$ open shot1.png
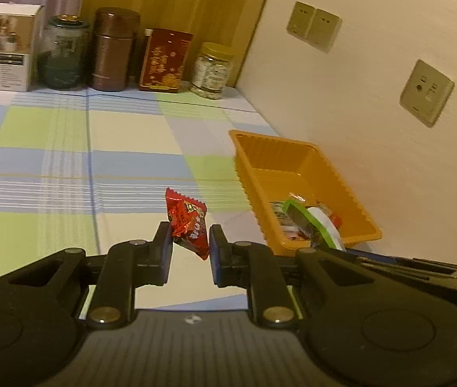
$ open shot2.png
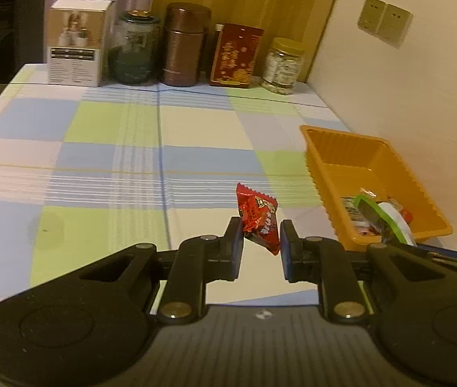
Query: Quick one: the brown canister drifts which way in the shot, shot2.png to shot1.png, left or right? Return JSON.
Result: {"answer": "left"}
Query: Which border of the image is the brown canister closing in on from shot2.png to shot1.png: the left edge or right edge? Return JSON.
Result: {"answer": "left edge"}
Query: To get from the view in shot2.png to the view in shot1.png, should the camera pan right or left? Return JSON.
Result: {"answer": "right"}
